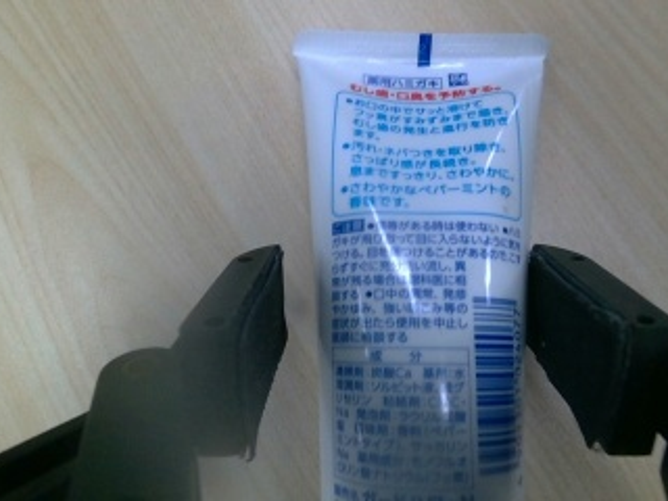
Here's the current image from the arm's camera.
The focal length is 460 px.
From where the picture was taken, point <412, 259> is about 9 cm away.
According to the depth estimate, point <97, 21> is 13 cm from the camera.
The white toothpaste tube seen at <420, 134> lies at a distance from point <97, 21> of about 10 cm.
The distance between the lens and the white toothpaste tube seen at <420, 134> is 10 cm.
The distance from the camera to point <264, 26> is 13 cm.
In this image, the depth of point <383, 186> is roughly 9 cm.
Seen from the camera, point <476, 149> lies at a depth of 10 cm.
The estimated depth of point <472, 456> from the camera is 8 cm.
